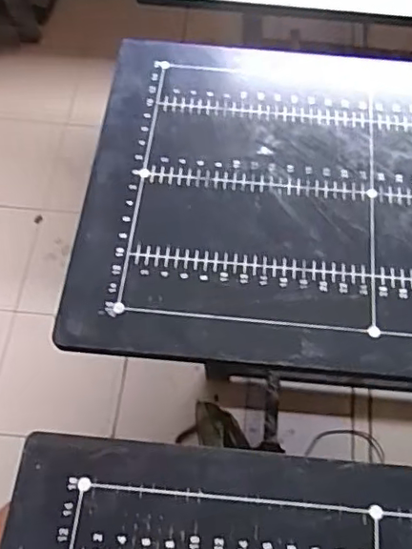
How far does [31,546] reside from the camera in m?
0.469

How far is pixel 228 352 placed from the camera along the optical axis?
0.531 m

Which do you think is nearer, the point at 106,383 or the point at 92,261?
the point at 92,261

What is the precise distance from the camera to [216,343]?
1.752 ft

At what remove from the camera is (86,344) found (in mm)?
540

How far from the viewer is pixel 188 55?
696 millimetres

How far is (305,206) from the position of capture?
0.603 meters

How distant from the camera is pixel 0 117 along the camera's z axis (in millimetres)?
1894

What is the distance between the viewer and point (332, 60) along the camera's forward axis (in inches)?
26.89

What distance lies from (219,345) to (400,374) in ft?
0.567

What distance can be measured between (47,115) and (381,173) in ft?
4.913

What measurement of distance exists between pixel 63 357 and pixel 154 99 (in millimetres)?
962

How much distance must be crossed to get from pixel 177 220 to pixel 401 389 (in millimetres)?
969

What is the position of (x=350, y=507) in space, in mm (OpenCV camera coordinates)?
(124, 198, 472)

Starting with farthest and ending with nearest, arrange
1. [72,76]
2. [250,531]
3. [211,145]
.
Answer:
[72,76] → [211,145] → [250,531]

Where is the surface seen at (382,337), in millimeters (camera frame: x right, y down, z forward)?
(172, 61, 534)

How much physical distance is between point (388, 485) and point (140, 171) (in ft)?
1.324

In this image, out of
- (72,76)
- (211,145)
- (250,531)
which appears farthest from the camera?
(72,76)

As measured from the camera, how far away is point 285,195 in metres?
0.608

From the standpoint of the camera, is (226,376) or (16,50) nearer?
(226,376)

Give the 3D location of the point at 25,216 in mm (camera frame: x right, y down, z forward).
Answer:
(-528, -171, 1681)

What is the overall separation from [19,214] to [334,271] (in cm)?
132.6

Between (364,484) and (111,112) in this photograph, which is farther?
(111,112)
